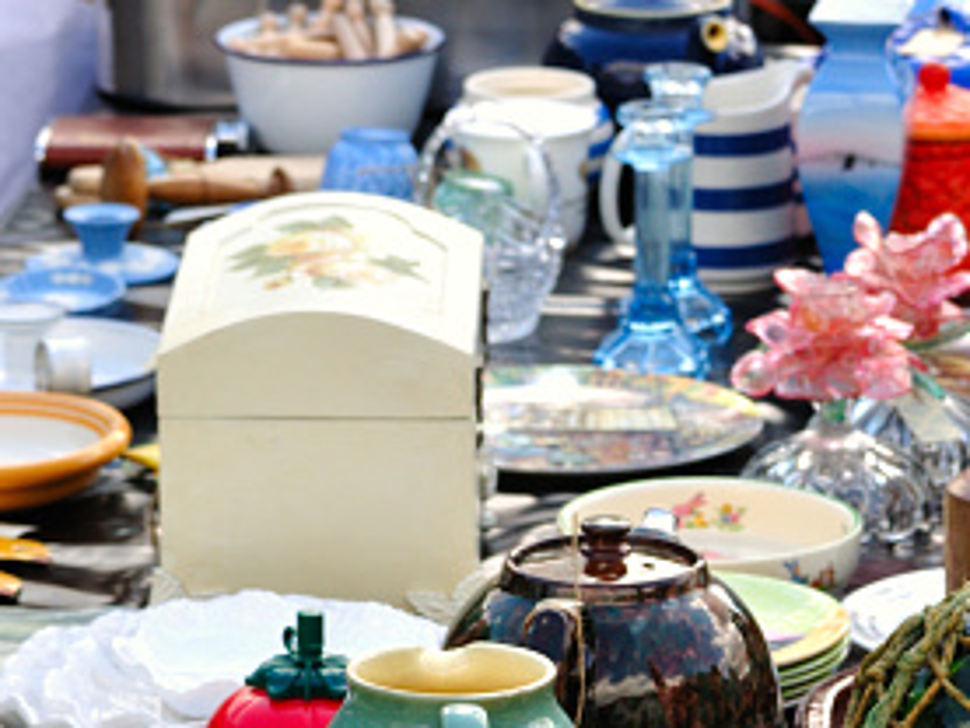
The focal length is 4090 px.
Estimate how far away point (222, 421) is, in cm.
216.3
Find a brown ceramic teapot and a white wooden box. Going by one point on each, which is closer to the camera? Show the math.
Brown ceramic teapot: at (646, 666), depth ≈ 171.2 cm
White wooden box: at (320, 400), depth ≈ 215.9 cm
Compare the depths: 171.2 < 215.9
Closer: brown ceramic teapot
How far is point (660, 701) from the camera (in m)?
1.714
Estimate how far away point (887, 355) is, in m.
2.296
